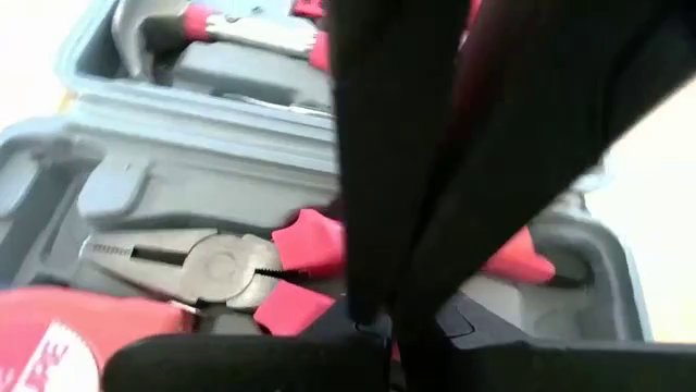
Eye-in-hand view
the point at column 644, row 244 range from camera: 140 millimetres
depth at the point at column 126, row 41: 122 millimetres
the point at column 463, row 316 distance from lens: 62 millimetres
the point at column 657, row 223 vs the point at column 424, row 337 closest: The point at column 424, row 337
